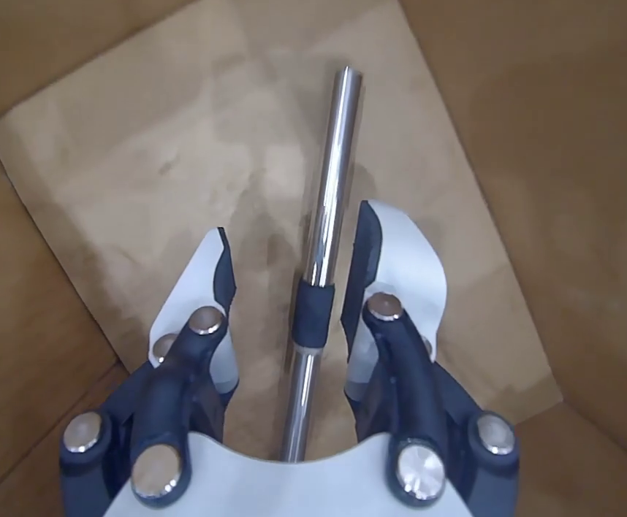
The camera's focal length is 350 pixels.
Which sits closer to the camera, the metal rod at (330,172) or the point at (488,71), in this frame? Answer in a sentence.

Looking at the metal rod at (330,172) and the point at (488,71), what sits nearer the lens is the point at (488,71).

